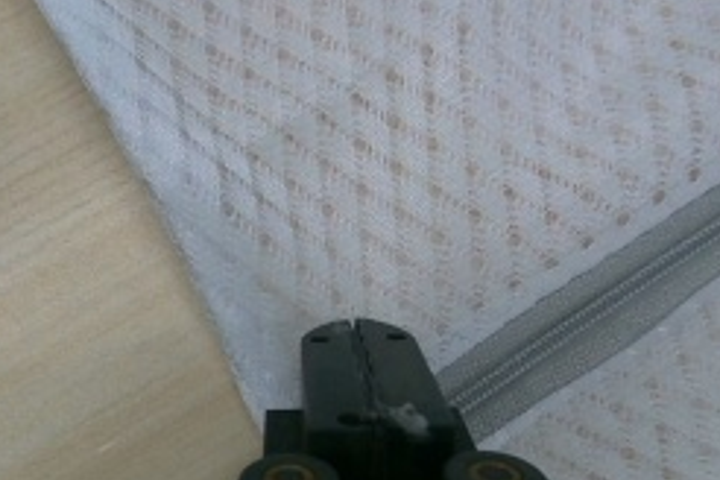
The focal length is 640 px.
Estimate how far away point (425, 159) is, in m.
0.12
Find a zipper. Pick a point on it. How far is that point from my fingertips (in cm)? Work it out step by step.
Where the fingertips would meet: pixel (355, 373), depth ≈ 11.4 cm
Zipper: pixel (604, 308), depth ≈ 12.1 cm
Ahead = object depth - fingertip depth = 12.1 - 11.4 = 0.7 cm
Right of the fingertips ≈ 4.8 cm
Down from the fingertips ≈ -1.2 cm
Distance = √(ahead² + right² + down²) = √(0.7² + 4.8² + (-1.2)²) = 5.0 cm
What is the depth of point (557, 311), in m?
0.12
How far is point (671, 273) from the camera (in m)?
0.12
